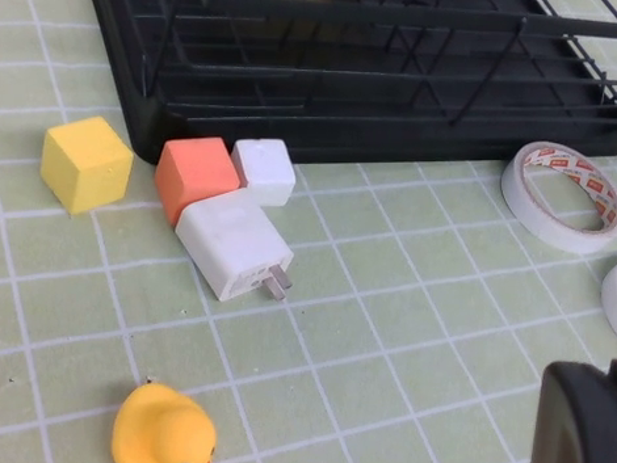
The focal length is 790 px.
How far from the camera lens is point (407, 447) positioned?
428mm

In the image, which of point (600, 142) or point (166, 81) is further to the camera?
point (600, 142)

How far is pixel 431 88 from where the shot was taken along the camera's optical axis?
0.595 meters

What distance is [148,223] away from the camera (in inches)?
18.39

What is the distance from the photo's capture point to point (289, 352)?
1.449 ft

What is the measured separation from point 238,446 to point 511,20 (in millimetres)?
298

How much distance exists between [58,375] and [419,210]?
0.269 m

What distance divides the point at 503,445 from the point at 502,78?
320mm

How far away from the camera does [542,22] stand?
19.64 inches

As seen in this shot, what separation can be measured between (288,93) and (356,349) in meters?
0.187

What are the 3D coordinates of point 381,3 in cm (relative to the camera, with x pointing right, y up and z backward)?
(6.1, 19.3, -67.1)

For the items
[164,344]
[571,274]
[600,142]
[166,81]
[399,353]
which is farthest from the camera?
[600,142]

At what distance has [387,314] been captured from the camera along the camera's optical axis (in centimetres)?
48.1

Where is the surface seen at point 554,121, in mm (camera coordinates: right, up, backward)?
(187, 84, -610)

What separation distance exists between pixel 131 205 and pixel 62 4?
19.0 cm

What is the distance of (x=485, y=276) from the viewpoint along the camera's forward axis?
1.738 feet

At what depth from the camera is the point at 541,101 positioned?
0.640 m

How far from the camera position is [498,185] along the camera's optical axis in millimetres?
595

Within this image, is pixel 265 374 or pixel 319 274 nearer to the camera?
pixel 265 374

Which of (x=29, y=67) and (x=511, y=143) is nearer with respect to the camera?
(x=29, y=67)

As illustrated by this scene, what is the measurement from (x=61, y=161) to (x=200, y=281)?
0.102 meters

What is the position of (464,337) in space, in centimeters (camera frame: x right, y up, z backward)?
(9.5, -6.5, -49.0)

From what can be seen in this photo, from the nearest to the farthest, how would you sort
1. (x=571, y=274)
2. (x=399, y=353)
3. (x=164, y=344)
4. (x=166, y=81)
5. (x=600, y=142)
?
(x=164, y=344) < (x=399, y=353) < (x=166, y=81) < (x=571, y=274) < (x=600, y=142)
